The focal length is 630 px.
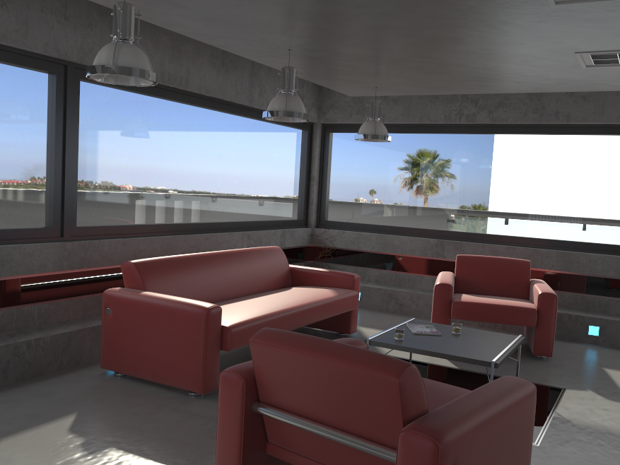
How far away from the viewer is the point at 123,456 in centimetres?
344

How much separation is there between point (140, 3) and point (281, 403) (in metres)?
2.70

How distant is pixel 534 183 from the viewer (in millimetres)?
7682

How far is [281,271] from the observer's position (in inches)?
261

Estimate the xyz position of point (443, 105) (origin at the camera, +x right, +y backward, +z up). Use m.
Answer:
(1.70, -8.00, 1.61)

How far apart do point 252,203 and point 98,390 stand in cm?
377

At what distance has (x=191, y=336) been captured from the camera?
14.5 ft

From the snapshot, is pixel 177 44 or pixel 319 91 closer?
pixel 177 44

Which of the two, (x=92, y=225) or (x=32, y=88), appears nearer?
(x=32, y=88)

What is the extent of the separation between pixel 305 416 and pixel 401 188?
19.9 feet

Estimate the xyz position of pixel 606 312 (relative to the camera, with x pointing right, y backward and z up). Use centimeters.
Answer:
(340, -716, -91)

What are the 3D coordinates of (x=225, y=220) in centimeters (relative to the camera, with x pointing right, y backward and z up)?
(-100, -740, 14)

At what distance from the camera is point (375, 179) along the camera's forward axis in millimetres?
8696

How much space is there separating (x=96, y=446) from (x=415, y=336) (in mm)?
2475

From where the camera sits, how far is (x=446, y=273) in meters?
6.92

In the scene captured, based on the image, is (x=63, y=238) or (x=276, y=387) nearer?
(x=276, y=387)

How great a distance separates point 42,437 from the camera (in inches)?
143

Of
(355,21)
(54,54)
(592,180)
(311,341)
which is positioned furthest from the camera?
(592,180)

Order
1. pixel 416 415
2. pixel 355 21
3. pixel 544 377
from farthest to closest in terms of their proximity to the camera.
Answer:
pixel 544 377 > pixel 355 21 > pixel 416 415

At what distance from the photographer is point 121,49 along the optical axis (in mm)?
3444

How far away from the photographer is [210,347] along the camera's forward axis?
440 cm

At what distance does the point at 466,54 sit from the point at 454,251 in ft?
11.7

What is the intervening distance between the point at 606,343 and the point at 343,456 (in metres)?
5.17
